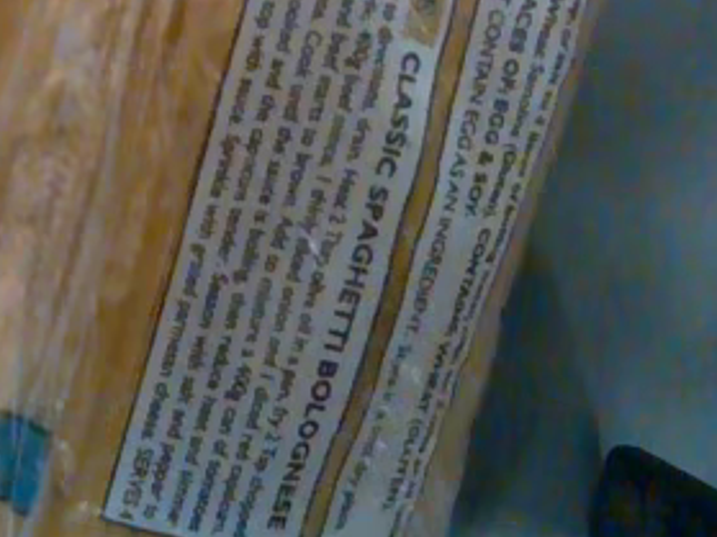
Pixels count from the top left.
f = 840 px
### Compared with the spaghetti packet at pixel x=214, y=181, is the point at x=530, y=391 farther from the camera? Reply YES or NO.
YES.

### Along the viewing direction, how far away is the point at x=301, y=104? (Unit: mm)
About 66 mm.

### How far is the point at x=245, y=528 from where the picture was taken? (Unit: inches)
About 2.9 in.

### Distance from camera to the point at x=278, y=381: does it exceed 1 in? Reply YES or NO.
YES.

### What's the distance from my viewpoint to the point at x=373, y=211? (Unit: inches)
About 2.8 in.

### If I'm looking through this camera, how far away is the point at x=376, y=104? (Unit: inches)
About 2.7 in.

